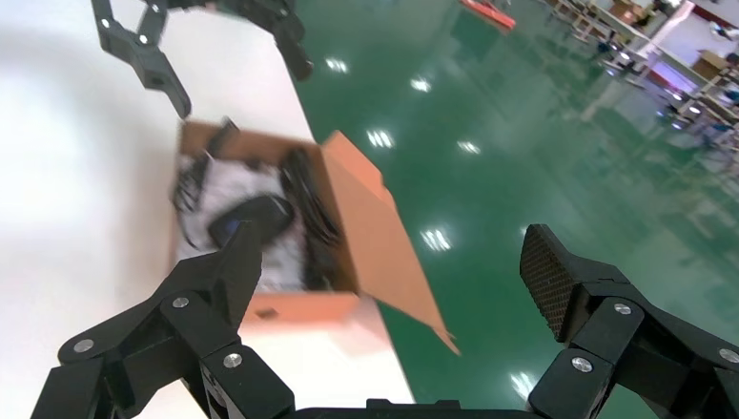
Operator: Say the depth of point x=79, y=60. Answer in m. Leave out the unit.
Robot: 0.576
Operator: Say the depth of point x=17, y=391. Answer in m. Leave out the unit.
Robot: 0.316
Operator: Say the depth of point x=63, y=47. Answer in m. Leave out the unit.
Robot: 0.582
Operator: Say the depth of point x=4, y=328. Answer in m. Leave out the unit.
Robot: 0.339
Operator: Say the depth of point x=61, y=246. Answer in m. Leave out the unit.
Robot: 0.399
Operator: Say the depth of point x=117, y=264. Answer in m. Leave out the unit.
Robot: 0.407
